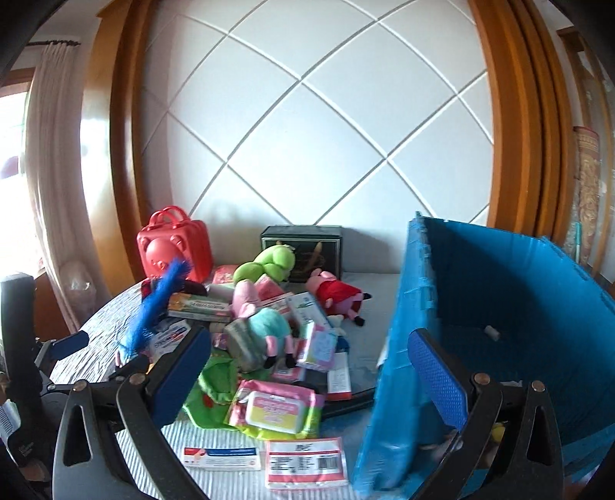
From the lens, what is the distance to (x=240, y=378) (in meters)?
0.391

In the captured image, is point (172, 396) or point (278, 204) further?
point (278, 204)

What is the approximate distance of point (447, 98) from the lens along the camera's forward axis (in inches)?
23.74

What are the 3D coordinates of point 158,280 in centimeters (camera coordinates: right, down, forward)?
(-39.0, 5.3, 53.0)

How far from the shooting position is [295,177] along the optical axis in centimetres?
81.6

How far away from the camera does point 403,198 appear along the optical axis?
79.2cm

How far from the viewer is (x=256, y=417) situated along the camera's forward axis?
325mm

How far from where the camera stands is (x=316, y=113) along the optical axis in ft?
2.333

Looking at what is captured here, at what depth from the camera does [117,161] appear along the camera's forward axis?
2.418 feet

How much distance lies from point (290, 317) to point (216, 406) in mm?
262

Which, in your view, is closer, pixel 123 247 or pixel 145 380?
pixel 145 380

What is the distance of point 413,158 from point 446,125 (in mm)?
201

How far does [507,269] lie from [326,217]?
638mm

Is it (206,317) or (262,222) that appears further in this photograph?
(262,222)

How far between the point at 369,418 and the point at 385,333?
0.259m

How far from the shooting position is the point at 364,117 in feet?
2.281

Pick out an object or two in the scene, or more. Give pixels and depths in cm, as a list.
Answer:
- pink label packet (306, 464): 24.5 cm
- pink wipes pack (275, 410): 33.4 cm

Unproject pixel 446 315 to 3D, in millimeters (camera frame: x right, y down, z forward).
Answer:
(390, 152, 568)
